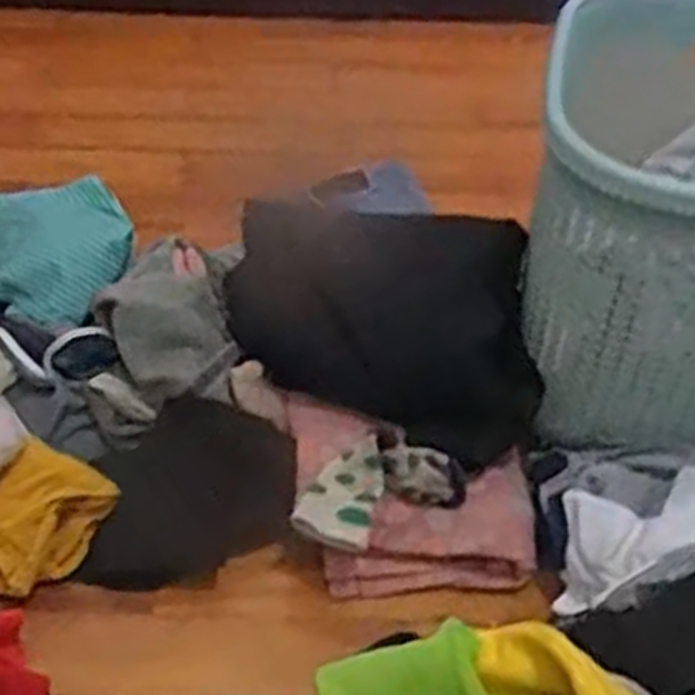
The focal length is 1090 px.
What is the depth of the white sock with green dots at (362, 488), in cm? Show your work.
Edges: (293, 528), (443, 453)
True span ≈ 15.8 cm
Span in the image = √((443 − 293)² + (528 − 453)²) = 168 px
Depth = focal length × true span / span in the image = 1090 × 15.8 / 168 = 102.5 cm
